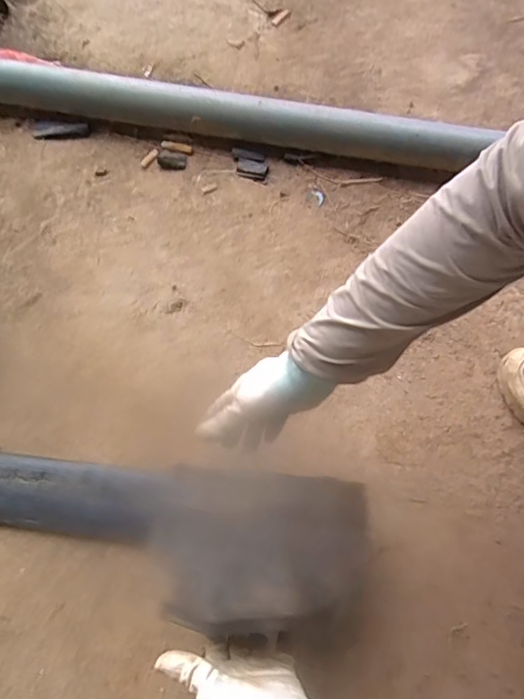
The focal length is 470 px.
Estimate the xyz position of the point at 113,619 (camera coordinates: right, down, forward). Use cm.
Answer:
(-18.6, 35.3, 59.3)

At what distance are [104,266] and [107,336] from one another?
0.380ft

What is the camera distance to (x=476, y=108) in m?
0.795

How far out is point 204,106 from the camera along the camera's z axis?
776mm

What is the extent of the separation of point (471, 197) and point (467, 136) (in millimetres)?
489

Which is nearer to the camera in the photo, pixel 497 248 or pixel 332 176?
pixel 497 248

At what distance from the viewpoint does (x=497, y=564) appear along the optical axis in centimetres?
55.1

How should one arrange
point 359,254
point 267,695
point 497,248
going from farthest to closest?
point 359,254
point 267,695
point 497,248

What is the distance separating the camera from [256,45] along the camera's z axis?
0.885 metres

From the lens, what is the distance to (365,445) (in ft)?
2.047

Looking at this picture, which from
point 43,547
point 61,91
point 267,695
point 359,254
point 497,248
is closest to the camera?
point 497,248

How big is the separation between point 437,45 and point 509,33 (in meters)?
0.132

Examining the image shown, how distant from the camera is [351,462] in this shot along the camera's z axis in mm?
613

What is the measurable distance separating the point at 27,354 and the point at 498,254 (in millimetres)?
651

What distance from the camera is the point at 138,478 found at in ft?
2.053

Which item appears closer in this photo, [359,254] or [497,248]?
[497,248]

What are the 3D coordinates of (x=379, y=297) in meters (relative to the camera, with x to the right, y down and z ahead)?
(0.092, -0.036, 0.354)

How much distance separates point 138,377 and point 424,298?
0.465 m

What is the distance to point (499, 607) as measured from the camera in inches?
21.07

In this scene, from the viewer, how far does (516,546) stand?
55.6cm

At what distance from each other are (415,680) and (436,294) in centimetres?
49.0

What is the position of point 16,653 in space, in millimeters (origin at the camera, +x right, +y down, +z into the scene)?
(-303, 387, 585)

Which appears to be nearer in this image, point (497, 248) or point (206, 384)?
point (497, 248)
